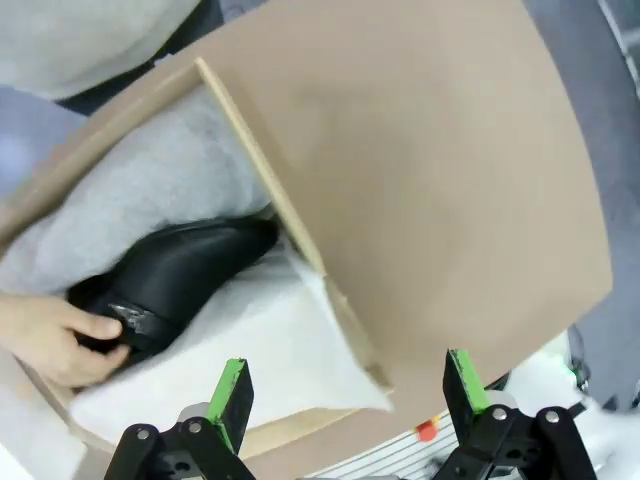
Measured from the camera, the surface at (243,100) is 37.3cm away.
In the comparison between the surface at (463,329) and the surface at (194,425), the closer to the camera is the surface at (194,425).
Along the optical axis, the surface at (567,139) is offset behind the surface at (188,147) by 11.1cm.
The surface at (30,420) lies at roughly 37.7cm from the camera.
The depth of the surface at (191,52) is 35.5cm.
